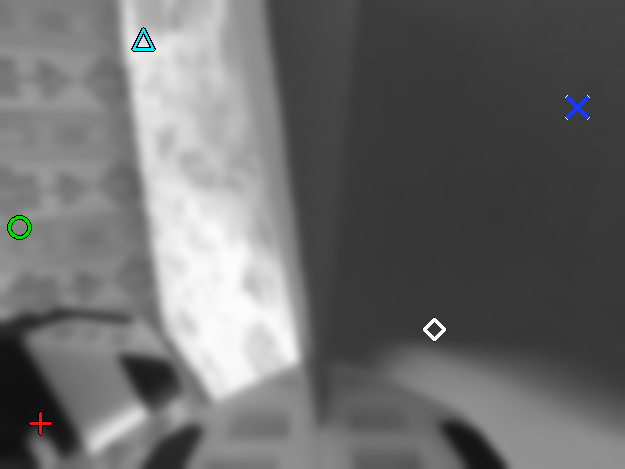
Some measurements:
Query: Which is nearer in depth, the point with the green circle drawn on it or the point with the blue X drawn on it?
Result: the point with the blue X drawn on it
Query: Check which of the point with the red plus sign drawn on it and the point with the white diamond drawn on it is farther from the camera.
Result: the point with the red plus sign drawn on it
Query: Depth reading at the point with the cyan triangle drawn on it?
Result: 16.3 inches
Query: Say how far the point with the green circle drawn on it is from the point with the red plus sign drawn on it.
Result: 17.6 inches
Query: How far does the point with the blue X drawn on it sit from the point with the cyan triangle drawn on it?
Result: 17.9 inches
